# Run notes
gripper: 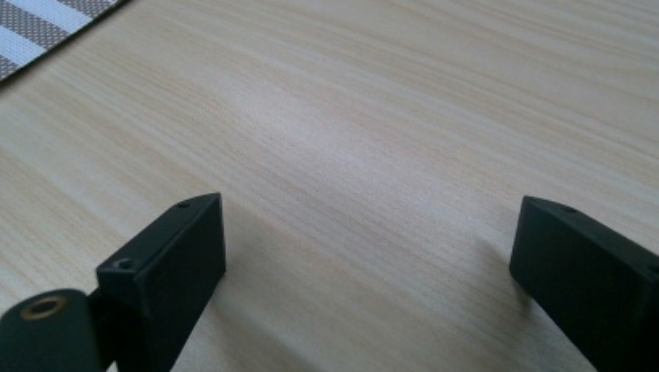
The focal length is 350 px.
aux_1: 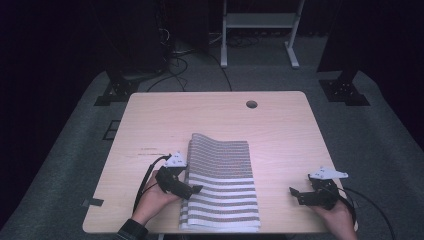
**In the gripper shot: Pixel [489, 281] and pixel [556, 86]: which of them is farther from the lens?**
pixel [556, 86]

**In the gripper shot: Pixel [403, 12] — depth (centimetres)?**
15.5

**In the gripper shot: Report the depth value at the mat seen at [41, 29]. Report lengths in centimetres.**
14.8

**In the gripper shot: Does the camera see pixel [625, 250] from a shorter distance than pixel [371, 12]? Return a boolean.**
true

